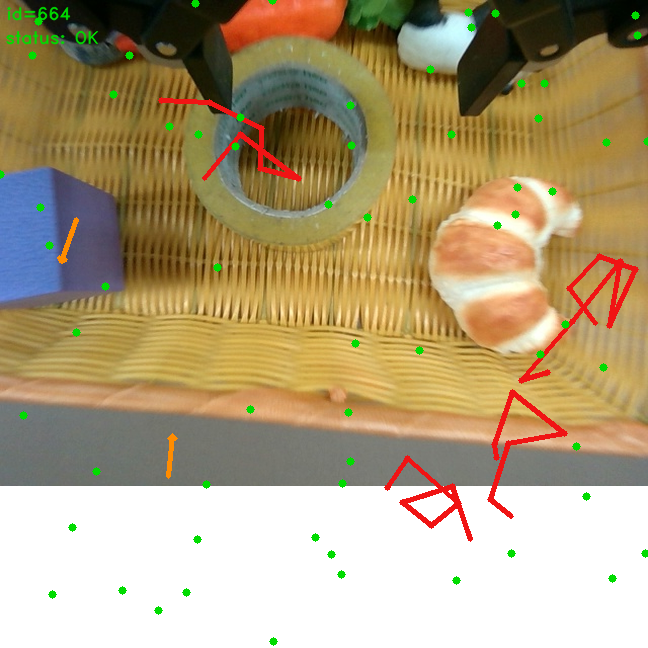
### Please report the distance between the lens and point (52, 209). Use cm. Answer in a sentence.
From where the picture was taken, point (52, 209) is about 18.4 centimetres away.

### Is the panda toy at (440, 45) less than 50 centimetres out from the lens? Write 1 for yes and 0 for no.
1

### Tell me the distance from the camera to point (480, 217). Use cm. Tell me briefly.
The image puts point (480, 217) at a depth of 20.6 centimetres.

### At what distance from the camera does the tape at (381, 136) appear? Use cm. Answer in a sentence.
From the lens, the tape at (381, 136) is about 19.9 centimetres away.

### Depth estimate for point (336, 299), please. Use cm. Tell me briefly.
Looking through the camera, point (336, 299) is about 24.2 centimetres away.

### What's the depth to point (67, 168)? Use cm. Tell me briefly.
Point (67, 168) lies at roughly 24.9 centimetres from the camera.

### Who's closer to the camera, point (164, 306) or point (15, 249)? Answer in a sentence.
In the comparison between point (164, 306) and point (15, 249), the closer to the camera is point (15, 249).

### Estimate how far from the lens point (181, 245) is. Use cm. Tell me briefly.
From the lens, point (181, 245) is about 24.6 centimetres away.

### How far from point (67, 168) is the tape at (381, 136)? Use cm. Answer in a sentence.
Going straight from the tape at (381, 136) to point (67, 168) covers 19.9 centimetres.

